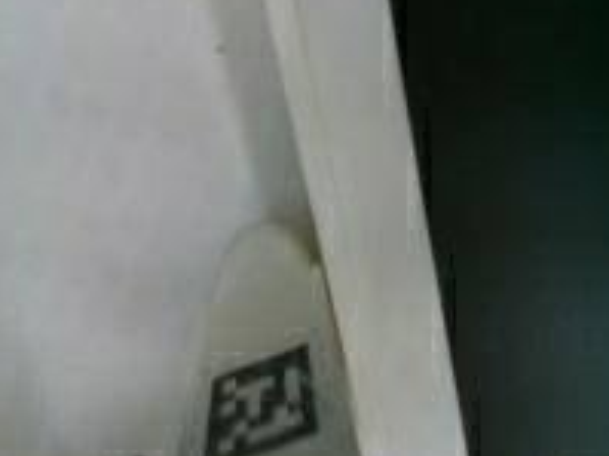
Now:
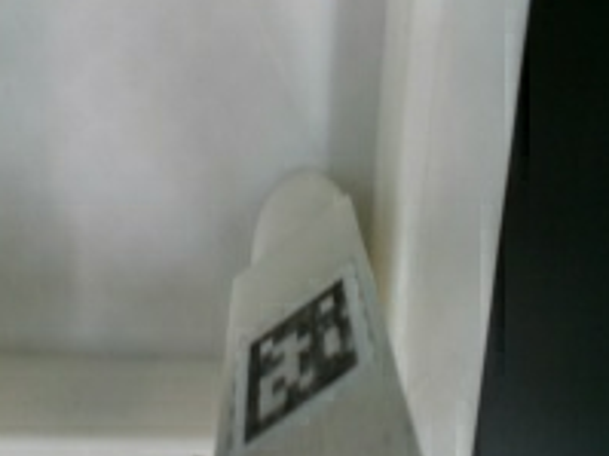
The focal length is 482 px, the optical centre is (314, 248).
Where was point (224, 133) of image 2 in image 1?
[166, 256]
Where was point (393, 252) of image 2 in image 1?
[323, 253]
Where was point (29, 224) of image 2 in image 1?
out of view
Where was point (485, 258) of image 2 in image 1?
[409, 191]
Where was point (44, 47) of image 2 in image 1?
[1, 307]
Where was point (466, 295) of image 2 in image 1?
[402, 237]
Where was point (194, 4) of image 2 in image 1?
[109, 171]
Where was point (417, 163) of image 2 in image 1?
[320, 160]
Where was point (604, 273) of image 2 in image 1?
[557, 96]
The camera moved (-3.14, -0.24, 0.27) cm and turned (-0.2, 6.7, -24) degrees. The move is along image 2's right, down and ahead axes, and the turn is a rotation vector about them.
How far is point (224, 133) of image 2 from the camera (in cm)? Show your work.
Match in image 1: (166, 256)
Lens distortion: small, but non-square pixels can throw off triangulation
Depth ≈ 13.4 cm
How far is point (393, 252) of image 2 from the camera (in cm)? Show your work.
Match in image 1: (323, 253)
Lens distortion: small
With the camera's turn undone = (323, 253) rotated by (0.2, -6.7, 24) degrees = (266, 243)
Disparity in x = 266 - 393 = -127 px
Pixels from centre = 266 - 314 = -48 px
Depth = (focal length · move right - pixels from centre · move ahead) / disparity = (482 · (-3.14) - (-48) · 0.27) / (-127) = (-1513.48 - (-12.96)) / (-127) = -1500.52 / (-127) = 11.8 cm
